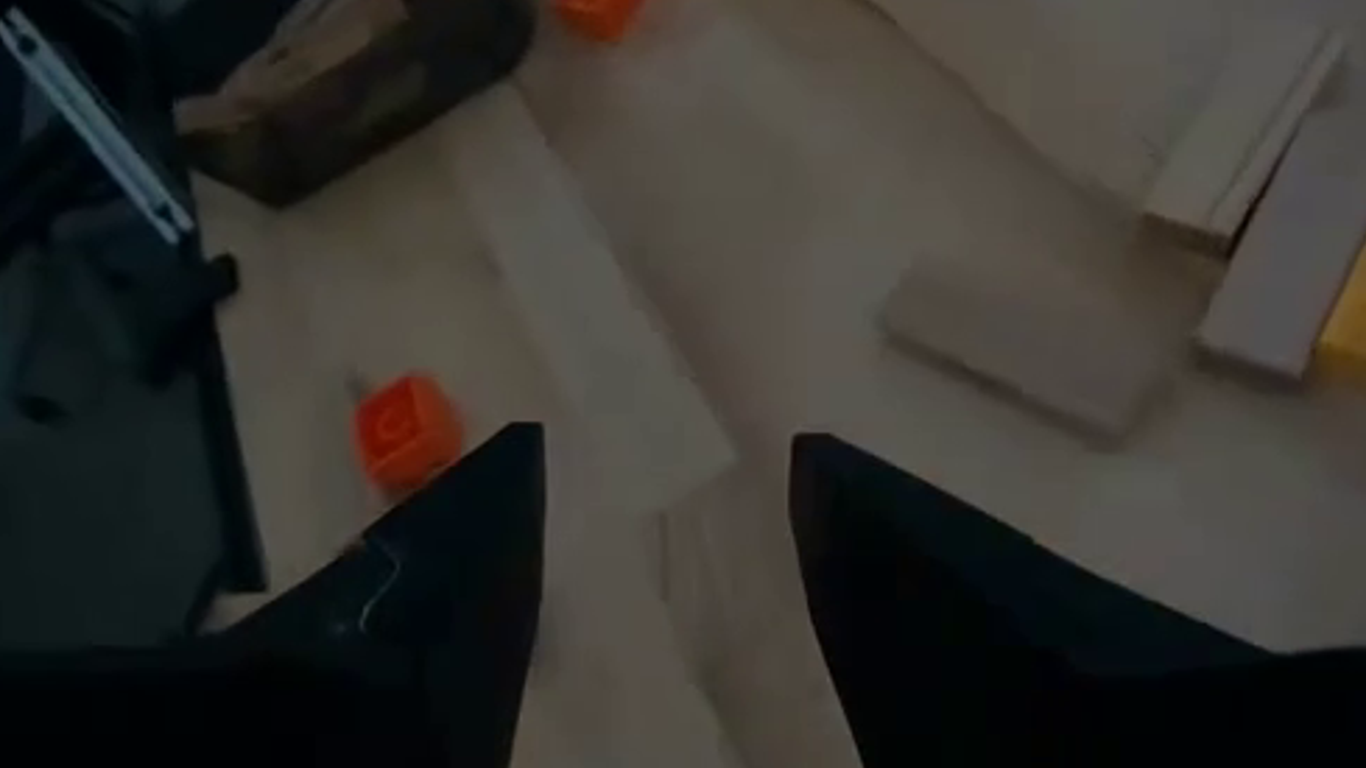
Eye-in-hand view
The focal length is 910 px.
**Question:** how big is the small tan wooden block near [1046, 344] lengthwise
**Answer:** About 7.5 centimeters

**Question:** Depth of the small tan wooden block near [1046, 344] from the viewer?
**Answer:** About 25.7 centimeters

